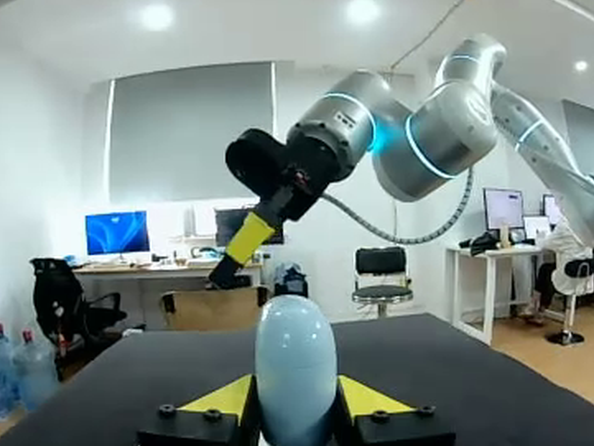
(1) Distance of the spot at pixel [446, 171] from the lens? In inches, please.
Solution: The camera is 15.8 inches from the spot at pixel [446, 171].
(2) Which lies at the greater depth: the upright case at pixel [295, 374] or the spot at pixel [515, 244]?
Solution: the spot at pixel [515, 244]
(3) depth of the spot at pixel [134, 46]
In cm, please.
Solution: The spot at pixel [134, 46] sits about 222.9 centimeters away.
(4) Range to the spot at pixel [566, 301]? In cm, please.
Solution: About 205.7 centimeters.
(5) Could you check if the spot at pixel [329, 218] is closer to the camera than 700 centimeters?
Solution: Yes.
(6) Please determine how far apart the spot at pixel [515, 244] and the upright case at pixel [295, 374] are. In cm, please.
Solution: Roughly 284.8 centimeters in a straight line.
